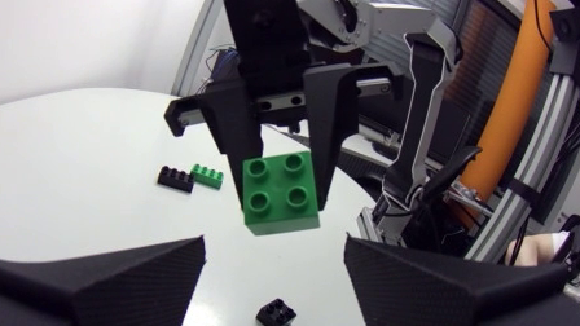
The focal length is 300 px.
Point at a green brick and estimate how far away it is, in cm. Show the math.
Pixel: (281, 194)
Edge pixels: (242, 198), (315, 188)
Size in the image = √((315 - 242)² + (198 - 188)²) = 74 px
Physical size ≈ 3.1 cm
Depth = focal length · physical size / size in the image = 300 · 3.1 / 74 = 12.6 cm
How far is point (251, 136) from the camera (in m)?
0.161
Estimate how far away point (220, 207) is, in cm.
49.3
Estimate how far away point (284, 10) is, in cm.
16.5
